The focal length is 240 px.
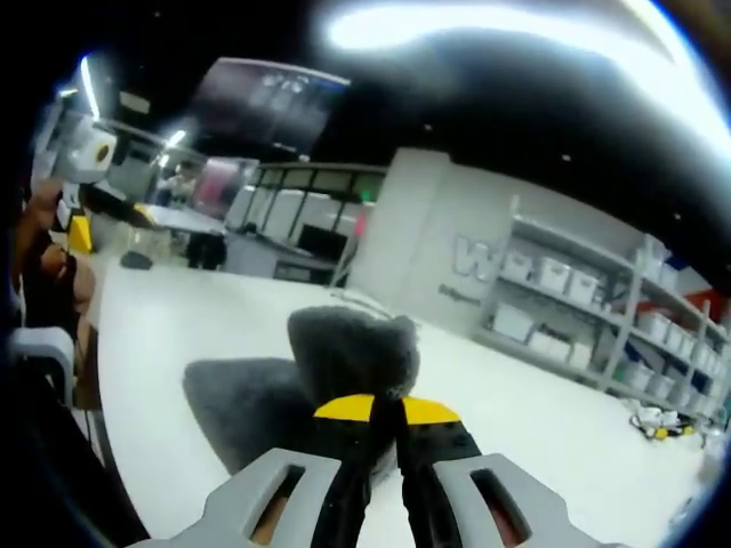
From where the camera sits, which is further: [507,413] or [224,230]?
[224,230]

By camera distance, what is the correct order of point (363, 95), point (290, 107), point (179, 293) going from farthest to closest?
point (363, 95) → point (290, 107) → point (179, 293)

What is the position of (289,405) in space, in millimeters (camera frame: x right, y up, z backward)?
(-96, -129, -222)

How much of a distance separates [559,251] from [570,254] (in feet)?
0.489

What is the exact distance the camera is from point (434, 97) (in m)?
2.082

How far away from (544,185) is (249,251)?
11.517 feet

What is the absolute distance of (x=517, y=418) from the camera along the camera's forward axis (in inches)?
15.10

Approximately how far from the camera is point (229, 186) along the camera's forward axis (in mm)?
634

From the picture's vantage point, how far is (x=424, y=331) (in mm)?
939

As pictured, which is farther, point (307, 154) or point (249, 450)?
point (307, 154)

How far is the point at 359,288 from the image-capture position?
10.016 ft

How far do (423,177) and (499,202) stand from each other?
1024 mm

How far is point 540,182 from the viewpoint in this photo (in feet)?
7.622

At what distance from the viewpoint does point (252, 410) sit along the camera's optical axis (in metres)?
0.188

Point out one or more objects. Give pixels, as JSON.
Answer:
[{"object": "dark grey towel", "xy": [343, 343]}]

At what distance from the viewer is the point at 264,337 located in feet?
1.298

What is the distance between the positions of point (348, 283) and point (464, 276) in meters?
1.438

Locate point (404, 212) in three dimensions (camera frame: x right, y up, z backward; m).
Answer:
(0.305, 0.894, -2.925)
